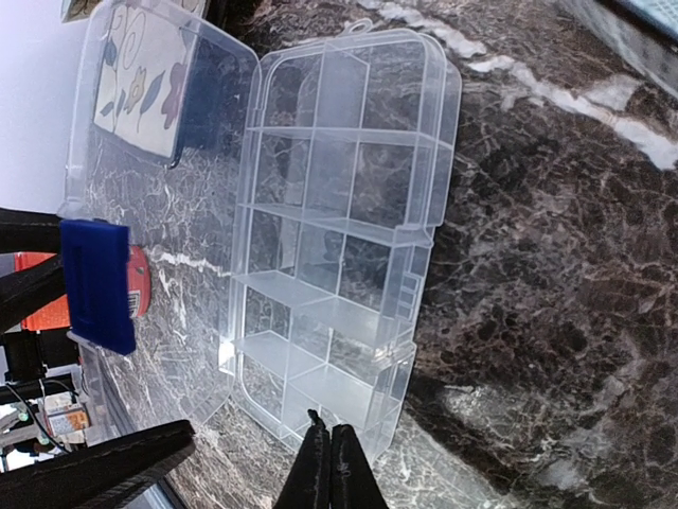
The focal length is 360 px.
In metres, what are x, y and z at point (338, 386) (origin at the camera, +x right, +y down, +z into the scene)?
(0.003, 0.041, 0.109)

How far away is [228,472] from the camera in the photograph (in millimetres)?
185

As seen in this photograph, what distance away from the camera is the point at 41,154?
46.4 cm

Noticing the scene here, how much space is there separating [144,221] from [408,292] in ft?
0.655

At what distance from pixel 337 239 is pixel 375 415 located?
0.053 m

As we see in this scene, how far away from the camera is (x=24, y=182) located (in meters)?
0.464

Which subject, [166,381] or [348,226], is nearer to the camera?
[348,226]

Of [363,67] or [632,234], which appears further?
[363,67]

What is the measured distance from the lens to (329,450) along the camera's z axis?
80mm

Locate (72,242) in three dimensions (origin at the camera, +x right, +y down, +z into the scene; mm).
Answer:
(-51, -3, 60)

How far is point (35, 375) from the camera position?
1.199 ft

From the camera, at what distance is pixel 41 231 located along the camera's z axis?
82 millimetres

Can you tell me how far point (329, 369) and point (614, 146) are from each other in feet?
0.336

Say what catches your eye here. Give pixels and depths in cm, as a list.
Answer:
- box (339, 234): 10.9 cm

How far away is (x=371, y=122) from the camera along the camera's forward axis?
0.100 m

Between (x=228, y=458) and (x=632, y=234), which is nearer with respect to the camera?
(x=632, y=234)

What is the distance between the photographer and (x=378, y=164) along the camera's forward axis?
10.0 centimetres

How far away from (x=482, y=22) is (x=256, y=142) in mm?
81
